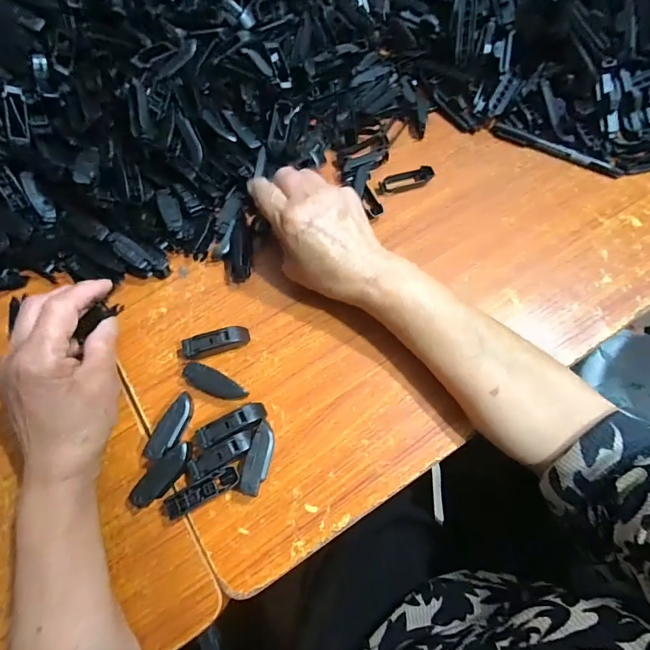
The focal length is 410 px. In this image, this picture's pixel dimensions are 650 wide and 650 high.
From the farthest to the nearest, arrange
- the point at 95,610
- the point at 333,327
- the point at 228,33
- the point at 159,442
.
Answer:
the point at 228,33 → the point at 333,327 → the point at 159,442 → the point at 95,610

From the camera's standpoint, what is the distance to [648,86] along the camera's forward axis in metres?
0.42

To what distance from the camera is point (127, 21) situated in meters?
0.39

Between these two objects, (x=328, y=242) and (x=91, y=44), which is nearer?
(x=328, y=242)

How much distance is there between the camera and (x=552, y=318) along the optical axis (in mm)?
365

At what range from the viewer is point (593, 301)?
1.213ft

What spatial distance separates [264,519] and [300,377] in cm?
11.3

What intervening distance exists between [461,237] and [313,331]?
0.17 meters

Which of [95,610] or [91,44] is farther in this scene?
[91,44]

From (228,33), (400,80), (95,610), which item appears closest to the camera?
(95,610)

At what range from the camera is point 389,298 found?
0.32 metres

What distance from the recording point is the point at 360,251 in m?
0.32

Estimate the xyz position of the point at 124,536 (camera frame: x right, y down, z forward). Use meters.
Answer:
(-0.151, 0.160, 0.305)

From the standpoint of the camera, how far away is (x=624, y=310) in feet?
1.19

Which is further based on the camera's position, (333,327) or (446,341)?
(333,327)

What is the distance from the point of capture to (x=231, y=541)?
300 millimetres

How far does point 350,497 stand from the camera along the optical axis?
31.0 cm

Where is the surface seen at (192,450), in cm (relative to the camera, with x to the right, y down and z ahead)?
(-10.4, 9.9, 32.0)

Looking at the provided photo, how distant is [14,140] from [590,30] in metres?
0.56

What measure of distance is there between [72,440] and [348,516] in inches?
7.93

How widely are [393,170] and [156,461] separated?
1.147 ft

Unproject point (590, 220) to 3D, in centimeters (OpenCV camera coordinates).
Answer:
(26.5, -10.5, 40.5)

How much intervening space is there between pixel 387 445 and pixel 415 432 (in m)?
0.03
